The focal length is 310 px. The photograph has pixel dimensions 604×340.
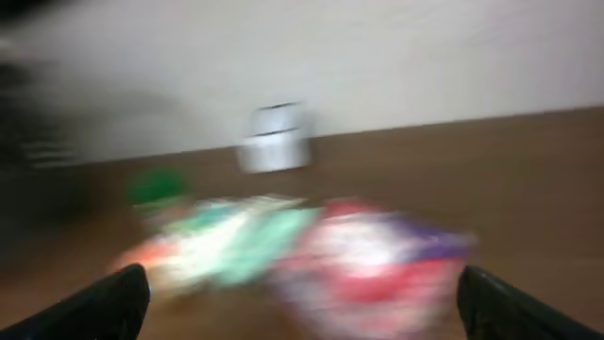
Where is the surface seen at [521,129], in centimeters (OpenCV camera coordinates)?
(34.9, -6.1, 47.7)

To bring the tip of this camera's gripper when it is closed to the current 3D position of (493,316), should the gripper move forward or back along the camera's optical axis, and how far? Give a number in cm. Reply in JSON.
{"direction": "back", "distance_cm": 1.7}

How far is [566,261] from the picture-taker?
267 mm

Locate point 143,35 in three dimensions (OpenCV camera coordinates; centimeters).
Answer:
(-34.2, -29.3, 66.8)

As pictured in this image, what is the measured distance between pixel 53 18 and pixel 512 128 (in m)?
0.989

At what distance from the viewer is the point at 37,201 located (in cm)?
56.0

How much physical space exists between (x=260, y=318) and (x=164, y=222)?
284 millimetres

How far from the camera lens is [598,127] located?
0.433 metres

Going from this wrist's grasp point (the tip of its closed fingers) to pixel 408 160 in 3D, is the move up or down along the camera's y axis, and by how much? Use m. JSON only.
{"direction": "up", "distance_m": 0.049}

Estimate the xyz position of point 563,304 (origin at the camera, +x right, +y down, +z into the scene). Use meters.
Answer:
(0.207, 0.106, 0.237)

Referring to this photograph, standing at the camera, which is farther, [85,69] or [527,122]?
[85,69]

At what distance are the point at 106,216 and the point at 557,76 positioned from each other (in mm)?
829

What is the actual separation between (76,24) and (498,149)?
0.900 metres

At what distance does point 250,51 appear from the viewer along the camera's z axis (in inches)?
24.44

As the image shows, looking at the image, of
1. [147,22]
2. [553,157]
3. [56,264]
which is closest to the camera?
[553,157]

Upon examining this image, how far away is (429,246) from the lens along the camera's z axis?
24.9cm

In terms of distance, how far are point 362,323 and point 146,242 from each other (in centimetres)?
37.4

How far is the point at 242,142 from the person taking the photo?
73.9 cm

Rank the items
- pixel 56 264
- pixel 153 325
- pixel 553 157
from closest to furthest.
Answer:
pixel 153 325, pixel 553 157, pixel 56 264

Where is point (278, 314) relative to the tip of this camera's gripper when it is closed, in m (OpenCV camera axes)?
(-0.020, 0.105, 0.200)

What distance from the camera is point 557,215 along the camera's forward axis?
1.026 ft

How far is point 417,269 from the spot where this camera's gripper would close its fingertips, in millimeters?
170

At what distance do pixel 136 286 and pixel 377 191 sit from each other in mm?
376

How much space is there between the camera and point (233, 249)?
13.58 inches

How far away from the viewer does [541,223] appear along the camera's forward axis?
0.310 meters

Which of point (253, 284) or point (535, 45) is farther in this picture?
point (535, 45)

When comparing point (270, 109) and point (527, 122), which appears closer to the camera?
point (527, 122)
